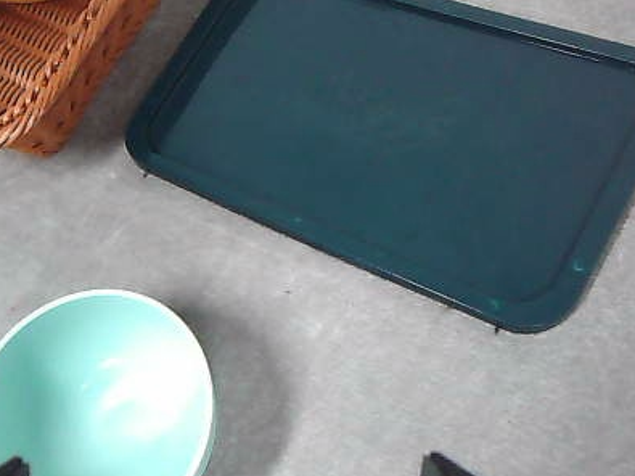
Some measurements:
Question: Longest side of the dark green tray — how long? No need to be exact.
Answer: ~27 cm

Question: Camera distance of the dark green tray? No need to be exact.
Answer: ~39 cm

Question: Compute the depth of the teal bowl in camera coordinates. No need to be exact.
Answer: ~38 cm

Question: Kindly provide the distance between the dark green tray at x=405, y=131 and the teal bowl at x=90, y=420. No need to be exact.
Answer: ~23 cm

